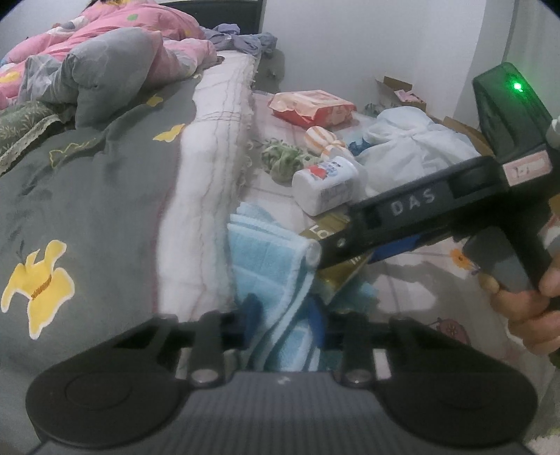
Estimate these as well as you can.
Query: Looking at this photo, what's the depth of pixel (x=295, y=167) in m?
Result: ~0.312m
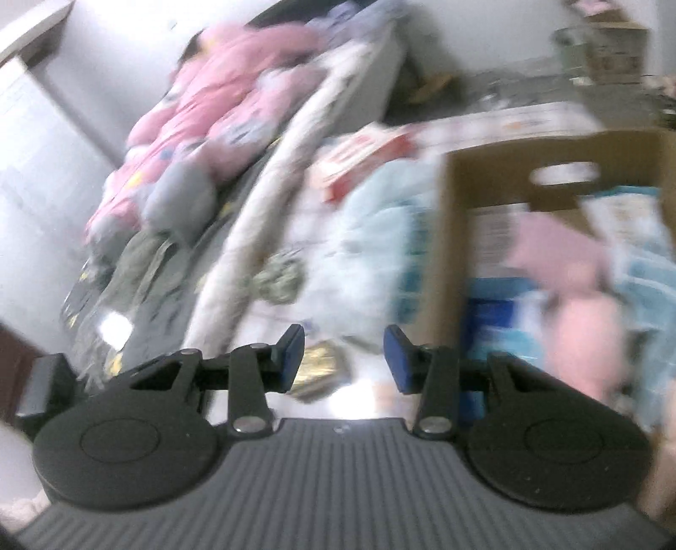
Query: Looking at this photo, what's the depth of pixel (x=268, y=303) in m?
Result: ~0.513m
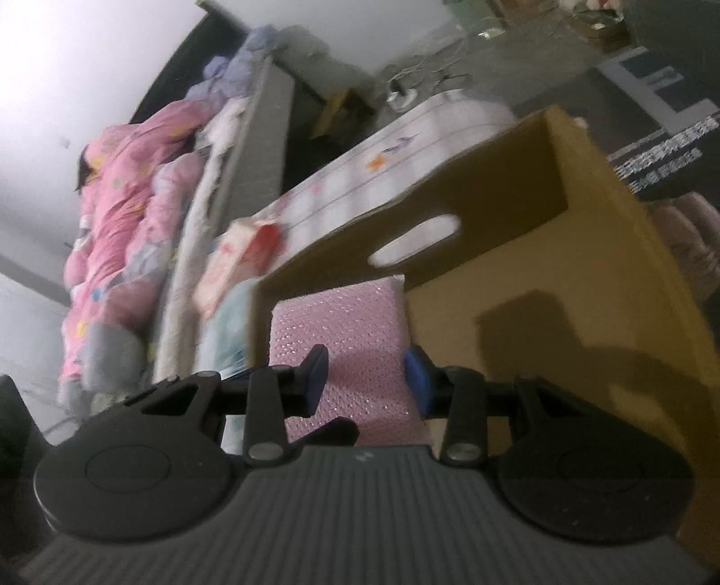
Query: Looking at this photo, what's the depth of pixel (x=209, y=308) in m?
Result: ~0.493m
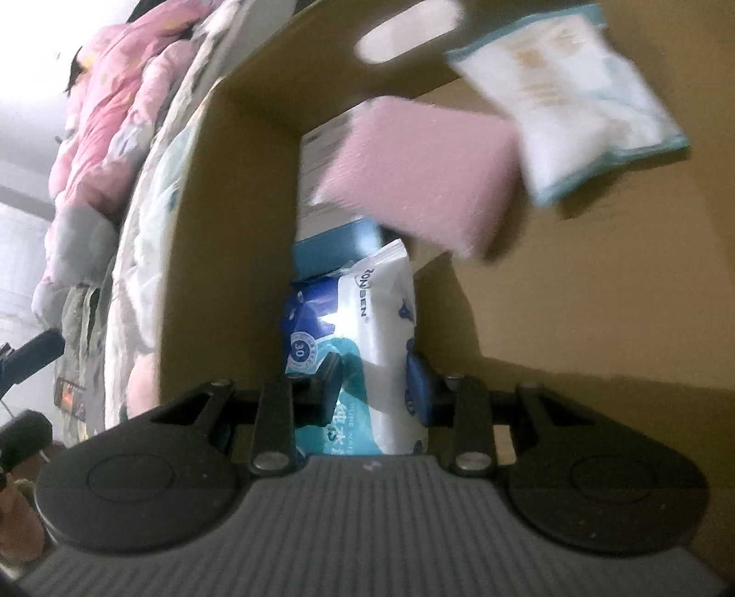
Query: Looking at this photo, what's the depth of pixel (x=387, y=261) in m?
Result: ~0.143m
